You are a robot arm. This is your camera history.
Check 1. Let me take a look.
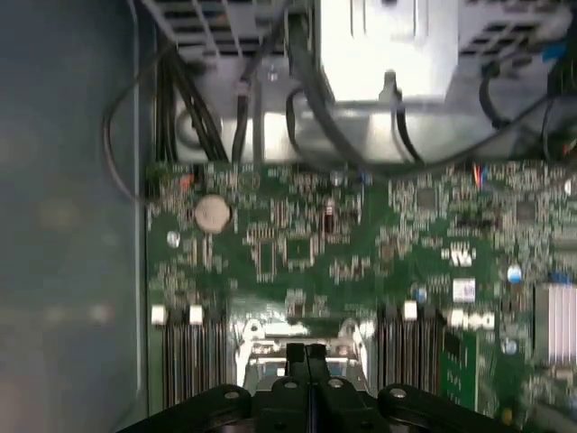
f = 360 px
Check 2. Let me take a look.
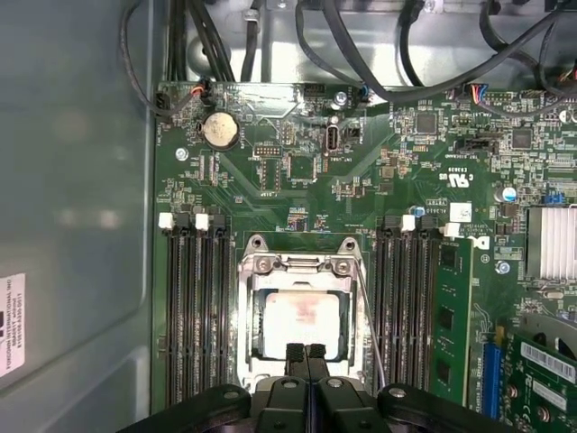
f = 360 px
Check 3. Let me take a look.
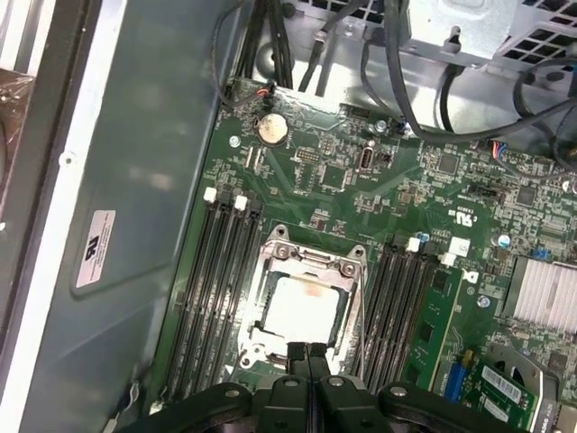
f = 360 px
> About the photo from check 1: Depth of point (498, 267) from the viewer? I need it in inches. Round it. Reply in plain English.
Along the camera's viewing axis, point (498, 267) is 8 in out.
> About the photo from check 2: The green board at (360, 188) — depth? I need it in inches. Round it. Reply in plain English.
From where the picture was taken, the green board at (360, 188) is about 8 in away.
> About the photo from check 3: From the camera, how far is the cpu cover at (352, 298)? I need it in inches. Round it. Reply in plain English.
Along the camera's viewing axis, the cpu cover at (352, 298) is 10 in out.
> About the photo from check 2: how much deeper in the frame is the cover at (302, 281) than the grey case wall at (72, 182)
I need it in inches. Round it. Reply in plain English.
The additional distance from the camera to the cover at (302, 281), beyond the grey case wall at (72, 182), is 3 in.
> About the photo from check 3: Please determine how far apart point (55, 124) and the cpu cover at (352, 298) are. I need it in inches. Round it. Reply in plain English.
In the real scene, point (55, 124) and the cpu cover at (352, 298) are separated by 8 in, point to point.
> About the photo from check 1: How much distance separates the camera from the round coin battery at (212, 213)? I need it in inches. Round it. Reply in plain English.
In camera coordinates, the round coin battery at (212, 213) has a depth of 8 in.
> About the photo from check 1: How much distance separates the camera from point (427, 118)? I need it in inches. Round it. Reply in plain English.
Judging by eye, point (427, 118) is 9 in from the camera.
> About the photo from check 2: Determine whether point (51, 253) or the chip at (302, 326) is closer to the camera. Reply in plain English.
Of point (51, 253) and the chip at (302, 326), the lower depth value goes to point (51, 253).
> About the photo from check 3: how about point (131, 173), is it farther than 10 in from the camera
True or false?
False
